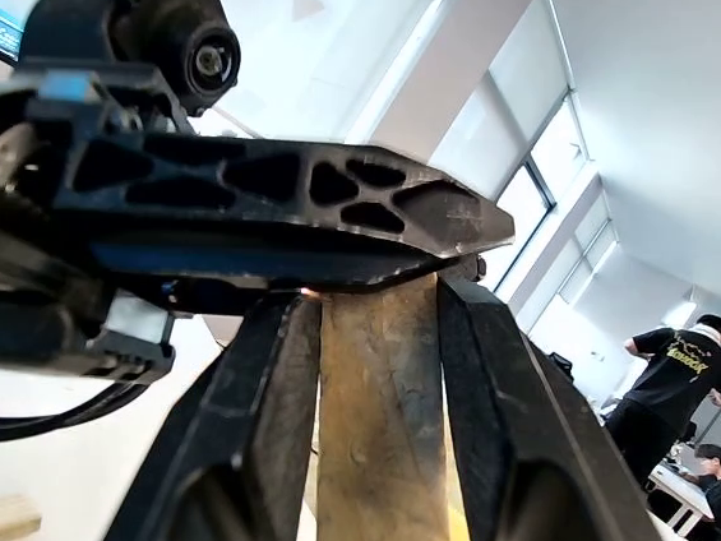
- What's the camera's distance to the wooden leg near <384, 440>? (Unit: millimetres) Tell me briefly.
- That's 87 millimeters.
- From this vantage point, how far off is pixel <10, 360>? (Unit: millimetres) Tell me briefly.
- The camera is 87 millimeters from pixel <10, 360>.
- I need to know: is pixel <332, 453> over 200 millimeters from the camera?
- no
